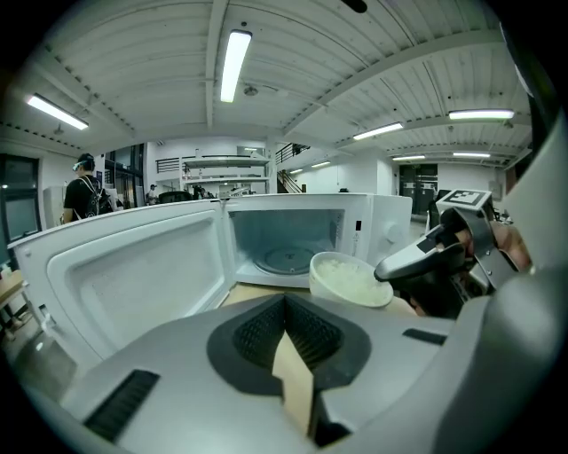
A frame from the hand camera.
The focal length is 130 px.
Please report the distance between the lens and the spot at (340, 252). Measure in feet. Format: JSON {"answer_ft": 1.0}
How far into the scene is the bowl @ (347, 277), counting from the camera? Measure in feet. Format: JSON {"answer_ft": 0.5}
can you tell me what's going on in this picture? a wrist or gripper camera looks at an open white microwave in a big workshop-like room, with a white bowl of what looks like rice held near it by another gripper on the right.
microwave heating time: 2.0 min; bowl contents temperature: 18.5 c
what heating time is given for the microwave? the microwave heating time is 2.0 min.
If I'm looking through this camera, how far away is the spot at (232, 144)? Measure in feet. Format: JSON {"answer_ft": 13.1}
What is the depth value of the spot at (166, 230)? Measure in feet. Format: JSON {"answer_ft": 0.5}
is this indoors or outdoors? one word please indoors
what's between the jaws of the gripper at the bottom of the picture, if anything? nothing that i can see
